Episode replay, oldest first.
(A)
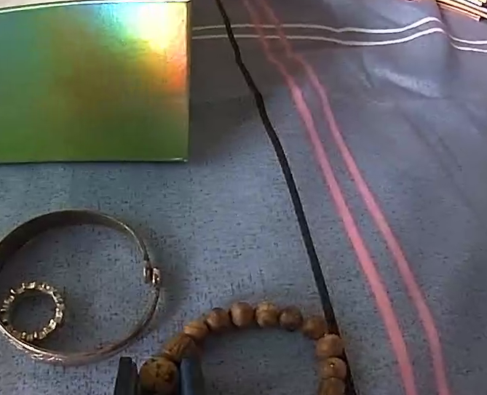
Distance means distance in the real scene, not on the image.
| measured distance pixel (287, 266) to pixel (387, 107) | 0.131 metres |
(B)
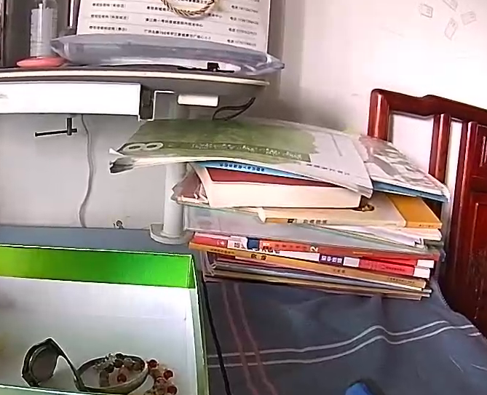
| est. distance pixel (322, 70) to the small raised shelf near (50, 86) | 0.477 metres |
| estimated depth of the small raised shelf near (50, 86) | 0.359 metres |
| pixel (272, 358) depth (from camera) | 0.392 metres |
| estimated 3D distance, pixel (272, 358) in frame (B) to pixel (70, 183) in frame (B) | 0.445 metres |
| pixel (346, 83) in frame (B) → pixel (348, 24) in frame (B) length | 0.101 metres |
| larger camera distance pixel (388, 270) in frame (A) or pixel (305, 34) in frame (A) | pixel (305, 34) in frame (A) |
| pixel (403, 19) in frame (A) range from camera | 0.321 metres |
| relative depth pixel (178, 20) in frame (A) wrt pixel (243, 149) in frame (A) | -0.060 metres |
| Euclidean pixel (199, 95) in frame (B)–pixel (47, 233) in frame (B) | 0.371 metres |
